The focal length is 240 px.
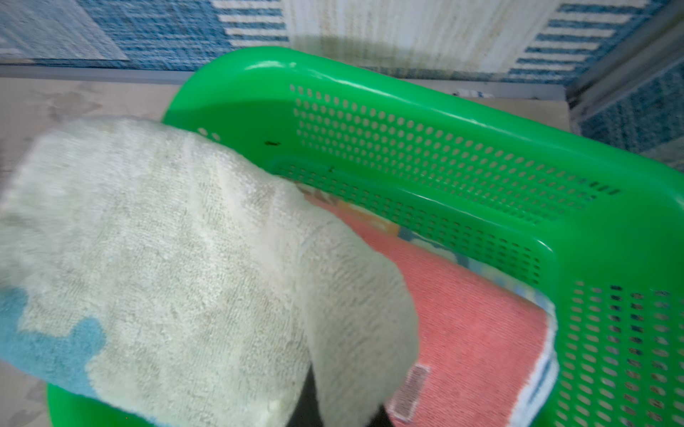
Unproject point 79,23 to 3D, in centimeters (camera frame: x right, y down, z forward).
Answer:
(-28.4, -19.2, 26.4)

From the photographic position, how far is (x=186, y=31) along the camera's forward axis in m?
0.267

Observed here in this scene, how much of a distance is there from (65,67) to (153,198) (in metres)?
0.334

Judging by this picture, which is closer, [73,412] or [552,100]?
[73,412]

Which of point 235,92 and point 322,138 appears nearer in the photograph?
point 235,92

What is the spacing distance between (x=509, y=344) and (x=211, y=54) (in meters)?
0.395

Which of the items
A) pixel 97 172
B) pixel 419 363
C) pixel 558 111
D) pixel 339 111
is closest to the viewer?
pixel 97 172

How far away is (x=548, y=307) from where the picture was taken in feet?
0.610

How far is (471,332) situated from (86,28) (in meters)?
0.471

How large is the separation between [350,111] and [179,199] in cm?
13.1

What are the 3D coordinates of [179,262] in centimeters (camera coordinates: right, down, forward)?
(-8.8, 2.7, 13.3)

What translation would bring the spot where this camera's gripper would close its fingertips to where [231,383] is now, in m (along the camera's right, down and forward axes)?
(-0.049, 0.025, 0.018)

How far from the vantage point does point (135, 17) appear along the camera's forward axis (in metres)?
0.255

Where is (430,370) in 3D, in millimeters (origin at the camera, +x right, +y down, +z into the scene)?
(64, 105, 168)

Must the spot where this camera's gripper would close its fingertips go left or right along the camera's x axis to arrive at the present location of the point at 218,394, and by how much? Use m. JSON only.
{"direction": "left", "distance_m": 0.055}

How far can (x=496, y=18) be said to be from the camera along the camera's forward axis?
0.230 m

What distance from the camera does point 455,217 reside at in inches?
9.46

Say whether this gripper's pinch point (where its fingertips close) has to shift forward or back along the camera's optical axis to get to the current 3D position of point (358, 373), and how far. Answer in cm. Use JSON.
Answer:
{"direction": "back", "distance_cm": 2.8}

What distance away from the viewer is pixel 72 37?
281 mm

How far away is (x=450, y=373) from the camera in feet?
0.540

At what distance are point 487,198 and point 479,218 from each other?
2.7 centimetres

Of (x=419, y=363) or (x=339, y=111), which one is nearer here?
(x=419, y=363)

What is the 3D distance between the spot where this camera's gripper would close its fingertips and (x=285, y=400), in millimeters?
35

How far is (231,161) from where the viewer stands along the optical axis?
0.138 metres

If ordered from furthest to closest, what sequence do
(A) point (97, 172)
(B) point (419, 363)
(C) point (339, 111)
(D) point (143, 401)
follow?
(C) point (339, 111) → (B) point (419, 363) → (A) point (97, 172) → (D) point (143, 401)

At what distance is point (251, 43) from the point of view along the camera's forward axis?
0.906ft

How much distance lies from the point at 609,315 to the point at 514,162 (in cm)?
13.8
